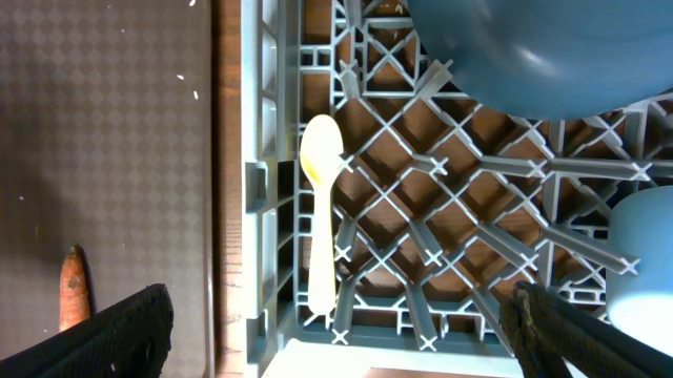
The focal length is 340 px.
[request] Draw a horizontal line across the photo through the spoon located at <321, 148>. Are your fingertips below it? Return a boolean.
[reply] true
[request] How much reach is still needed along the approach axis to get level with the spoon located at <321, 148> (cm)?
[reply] 17.4 centimetres
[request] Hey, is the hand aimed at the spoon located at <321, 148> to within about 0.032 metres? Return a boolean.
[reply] true
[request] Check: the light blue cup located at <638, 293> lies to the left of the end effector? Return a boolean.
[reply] false
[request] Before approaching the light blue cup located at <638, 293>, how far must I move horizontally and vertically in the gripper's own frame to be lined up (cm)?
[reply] right by 16.2 centimetres and down by 5.5 centimetres
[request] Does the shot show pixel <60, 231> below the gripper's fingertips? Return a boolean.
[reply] false
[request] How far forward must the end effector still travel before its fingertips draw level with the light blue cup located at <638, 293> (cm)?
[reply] 7.0 centimetres
